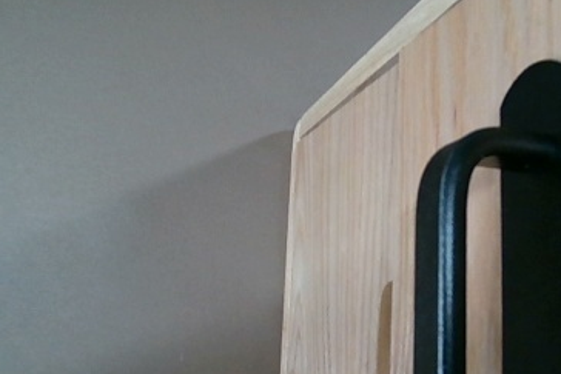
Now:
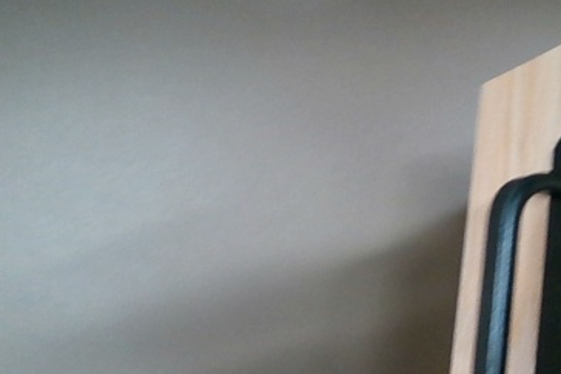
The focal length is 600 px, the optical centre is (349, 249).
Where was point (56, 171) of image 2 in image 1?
out of view
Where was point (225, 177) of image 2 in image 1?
out of view
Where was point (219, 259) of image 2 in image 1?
out of view
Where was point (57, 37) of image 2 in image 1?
out of view
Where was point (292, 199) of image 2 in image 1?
out of view
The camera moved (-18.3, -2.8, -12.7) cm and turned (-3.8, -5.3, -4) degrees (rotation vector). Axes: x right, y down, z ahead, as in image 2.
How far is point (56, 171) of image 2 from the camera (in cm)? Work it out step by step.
In image 1: out of view, so can't triangulate
Depth by eye ~ 39.3 cm
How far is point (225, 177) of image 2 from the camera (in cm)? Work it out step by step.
In image 1: out of view, so can't triangulate
Depth by eye ~ 42.6 cm
